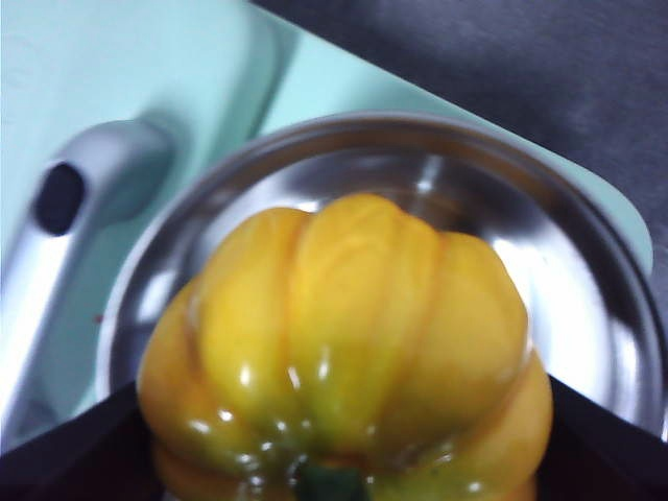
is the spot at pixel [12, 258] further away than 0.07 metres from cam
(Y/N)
Y
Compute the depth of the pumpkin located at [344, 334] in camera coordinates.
roughly 0.07 metres
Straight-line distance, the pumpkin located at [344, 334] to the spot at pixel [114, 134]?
roughly 0.13 metres
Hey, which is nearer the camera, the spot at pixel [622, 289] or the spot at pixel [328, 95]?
the spot at pixel [622, 289]
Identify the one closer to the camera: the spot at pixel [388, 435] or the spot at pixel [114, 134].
the spot at pixel [388, 435]
